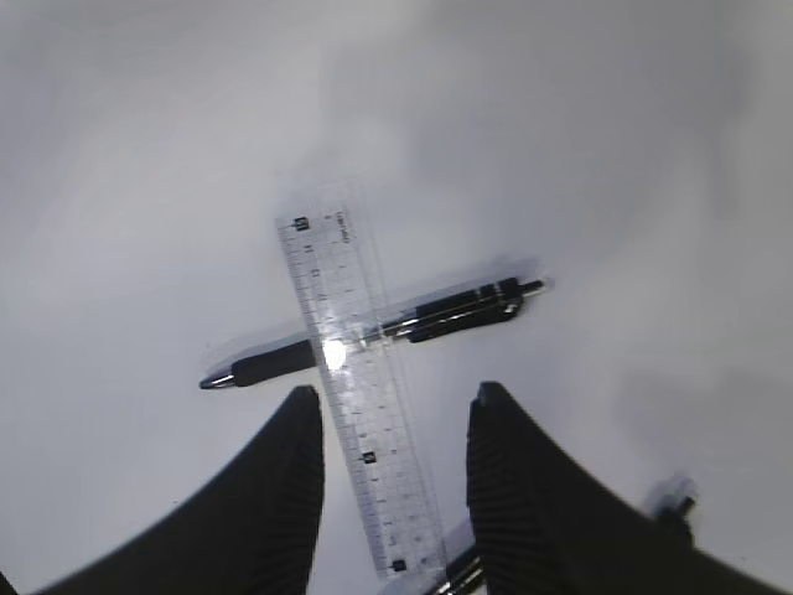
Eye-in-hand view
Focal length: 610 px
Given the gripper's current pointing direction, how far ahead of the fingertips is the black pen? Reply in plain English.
About 11.5 centimetres.
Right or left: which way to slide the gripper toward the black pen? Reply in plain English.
Right, no doubt.
